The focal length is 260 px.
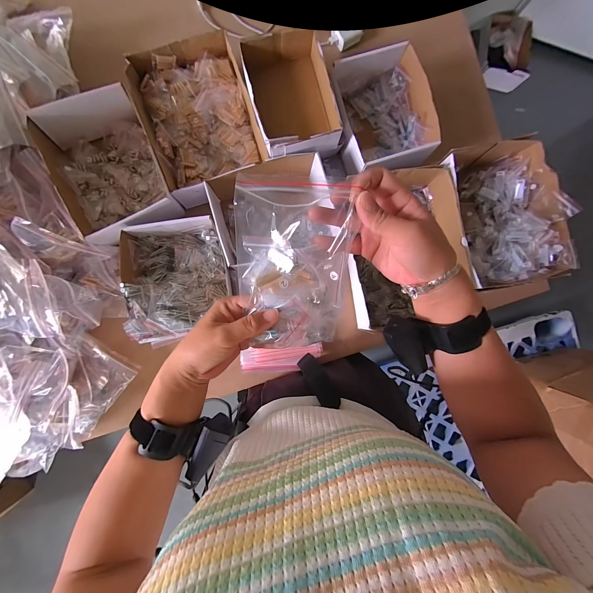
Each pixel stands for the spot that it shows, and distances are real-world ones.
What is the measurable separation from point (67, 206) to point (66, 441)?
44.5 centimetres

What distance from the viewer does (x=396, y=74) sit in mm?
561

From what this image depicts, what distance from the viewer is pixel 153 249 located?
533 millimetres

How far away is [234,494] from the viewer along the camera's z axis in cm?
20.3

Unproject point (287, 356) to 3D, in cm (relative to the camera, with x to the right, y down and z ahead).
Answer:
(-1.8, 12.7, 55.0)

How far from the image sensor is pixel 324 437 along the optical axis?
0.243m

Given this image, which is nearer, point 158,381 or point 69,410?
point 158,381

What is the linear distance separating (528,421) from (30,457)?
0.826 meters

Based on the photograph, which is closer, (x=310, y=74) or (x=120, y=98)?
(x=120, y=98)

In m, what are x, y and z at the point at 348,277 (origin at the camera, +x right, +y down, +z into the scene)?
(0.119, -0.044, 0.597)

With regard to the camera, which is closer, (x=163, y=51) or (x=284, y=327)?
(x=284, y=327)

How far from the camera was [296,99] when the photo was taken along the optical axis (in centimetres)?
54.0

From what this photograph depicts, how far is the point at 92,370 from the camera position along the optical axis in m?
0.544

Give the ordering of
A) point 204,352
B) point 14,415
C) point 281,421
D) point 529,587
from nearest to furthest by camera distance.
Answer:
point 529,587, point 204,352, point 281,421, point 14,415

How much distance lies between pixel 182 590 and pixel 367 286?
0.504m

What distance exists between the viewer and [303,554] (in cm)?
15.5

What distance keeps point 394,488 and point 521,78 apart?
187.7cm

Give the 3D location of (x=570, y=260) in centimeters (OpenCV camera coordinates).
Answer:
(53.6, -7.1, 50.9)

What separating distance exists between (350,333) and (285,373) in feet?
0.556

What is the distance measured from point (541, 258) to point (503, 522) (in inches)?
22.49

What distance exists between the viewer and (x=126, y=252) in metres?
0.489

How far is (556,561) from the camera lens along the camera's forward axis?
0.542ft

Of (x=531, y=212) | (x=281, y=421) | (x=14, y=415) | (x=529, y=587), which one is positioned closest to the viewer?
(x=529, y=587)
